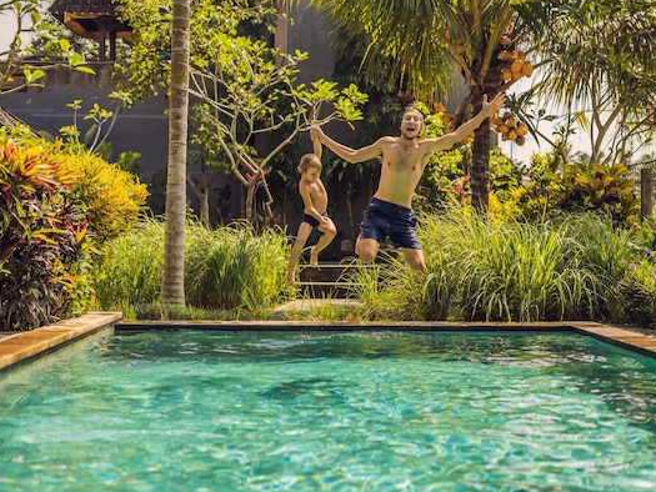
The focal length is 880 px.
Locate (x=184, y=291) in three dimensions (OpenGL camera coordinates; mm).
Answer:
(-1721, -547, -10553)

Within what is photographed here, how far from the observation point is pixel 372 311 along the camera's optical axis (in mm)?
10030

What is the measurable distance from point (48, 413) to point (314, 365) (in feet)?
7.84

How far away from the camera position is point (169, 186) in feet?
33.5

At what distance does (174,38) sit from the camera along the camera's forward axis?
1015cm

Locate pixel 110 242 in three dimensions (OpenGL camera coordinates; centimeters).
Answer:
(-279, 4, -1132)

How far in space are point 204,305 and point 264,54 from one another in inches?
364

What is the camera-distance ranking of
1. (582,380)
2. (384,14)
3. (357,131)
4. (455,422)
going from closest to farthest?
(455,422), (582,380), (384,14), (357,131)

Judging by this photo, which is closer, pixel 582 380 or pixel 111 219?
pixel 582 380

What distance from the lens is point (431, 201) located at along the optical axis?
16.9 m

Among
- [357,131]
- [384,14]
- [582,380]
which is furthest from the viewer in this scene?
[357,131]

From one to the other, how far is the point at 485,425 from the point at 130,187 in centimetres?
899

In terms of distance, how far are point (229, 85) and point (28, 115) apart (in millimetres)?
7161

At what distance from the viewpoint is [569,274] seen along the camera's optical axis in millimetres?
9773

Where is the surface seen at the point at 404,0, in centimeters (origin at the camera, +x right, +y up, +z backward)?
(90, 289, -1029)

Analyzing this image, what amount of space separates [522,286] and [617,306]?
1114 millimetres

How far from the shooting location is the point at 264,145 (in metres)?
18.6

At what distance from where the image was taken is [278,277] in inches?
450

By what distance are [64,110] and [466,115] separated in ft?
34.0

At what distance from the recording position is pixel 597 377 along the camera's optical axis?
640 centimetres

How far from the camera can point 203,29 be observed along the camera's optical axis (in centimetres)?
1415

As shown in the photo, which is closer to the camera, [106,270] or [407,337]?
[407,337]

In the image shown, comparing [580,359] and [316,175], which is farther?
[316,175]
